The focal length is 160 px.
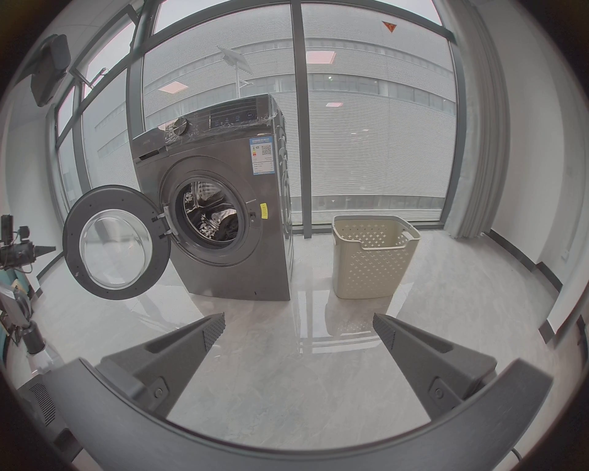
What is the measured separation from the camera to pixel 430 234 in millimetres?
1226

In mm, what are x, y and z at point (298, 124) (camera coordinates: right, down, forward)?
(24, -701, 893)

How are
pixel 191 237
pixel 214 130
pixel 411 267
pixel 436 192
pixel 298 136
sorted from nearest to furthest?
1. pixel 214 130
2. pixel 191 237
3. pixel 411 267
4. pixel 298 136
5. pixel 436 192

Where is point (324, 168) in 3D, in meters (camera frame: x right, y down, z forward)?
(0.221, -0.495, 1.124)

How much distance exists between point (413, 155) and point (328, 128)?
749 millimetres

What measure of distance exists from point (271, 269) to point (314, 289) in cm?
30.6

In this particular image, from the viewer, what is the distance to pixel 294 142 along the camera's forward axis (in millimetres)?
1033

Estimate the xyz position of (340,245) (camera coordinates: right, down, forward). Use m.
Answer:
(0.178, 0.040, 0.610)

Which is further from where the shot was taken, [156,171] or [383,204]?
[383,204]

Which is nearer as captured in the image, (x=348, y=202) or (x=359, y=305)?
(x=359, y=305)

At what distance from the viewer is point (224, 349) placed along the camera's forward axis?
0.537 metres

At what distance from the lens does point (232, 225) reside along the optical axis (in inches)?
26.72

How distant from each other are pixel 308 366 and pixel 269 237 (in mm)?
499

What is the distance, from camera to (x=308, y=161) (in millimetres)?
1010

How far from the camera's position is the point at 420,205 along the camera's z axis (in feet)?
4.192

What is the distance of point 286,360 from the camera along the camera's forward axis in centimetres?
50.6

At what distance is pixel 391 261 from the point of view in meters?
0.607

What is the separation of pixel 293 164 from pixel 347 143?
42.3cm

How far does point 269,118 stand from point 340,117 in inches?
32.96

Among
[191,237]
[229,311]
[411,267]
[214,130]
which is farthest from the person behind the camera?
[411,267]

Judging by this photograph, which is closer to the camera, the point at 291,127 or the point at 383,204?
the point at 291,127

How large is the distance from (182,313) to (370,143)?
5.339ft

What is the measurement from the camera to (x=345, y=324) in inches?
24.52
